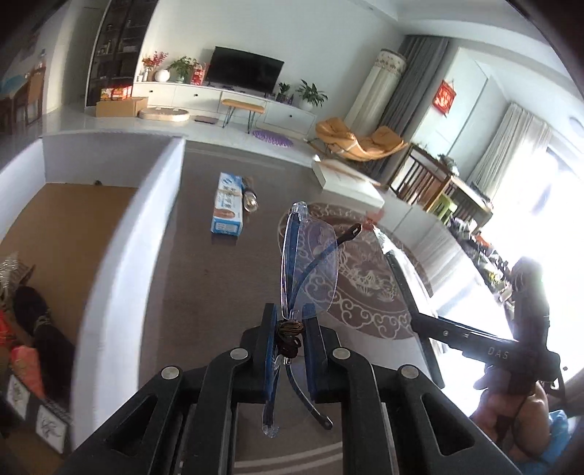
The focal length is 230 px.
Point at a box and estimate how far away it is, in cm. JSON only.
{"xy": [228, 210], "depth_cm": 30.6}
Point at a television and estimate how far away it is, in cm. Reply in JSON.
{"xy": [246, 69], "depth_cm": 200.1}
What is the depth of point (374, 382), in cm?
6.0
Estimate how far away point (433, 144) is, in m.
2.12
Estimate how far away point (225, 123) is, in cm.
222.3
